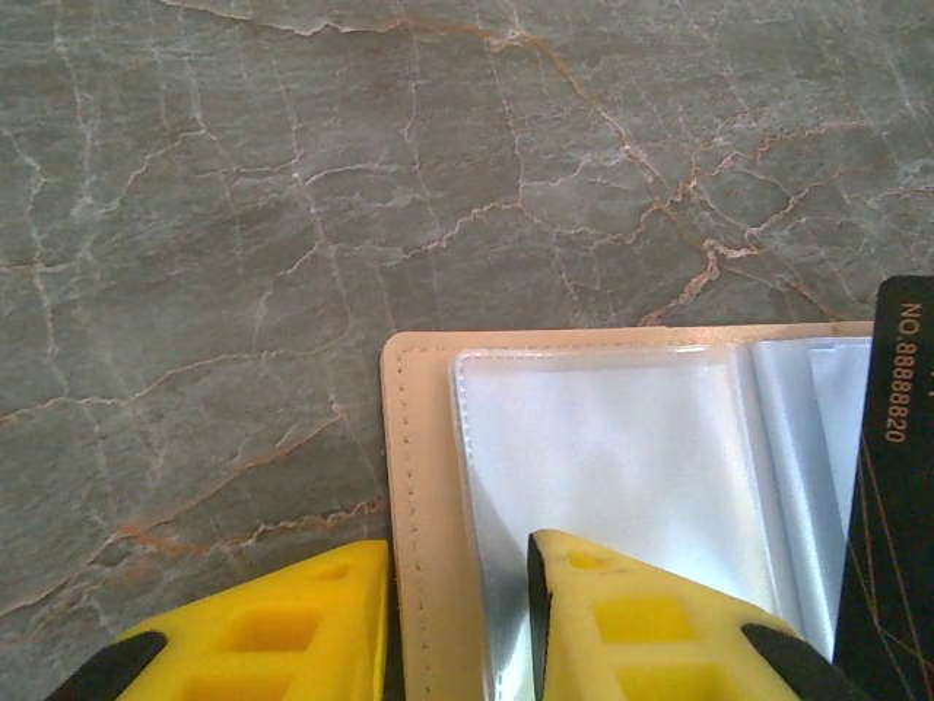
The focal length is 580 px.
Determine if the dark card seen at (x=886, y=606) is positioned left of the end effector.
No.

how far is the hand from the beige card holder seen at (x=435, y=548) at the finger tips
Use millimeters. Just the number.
6

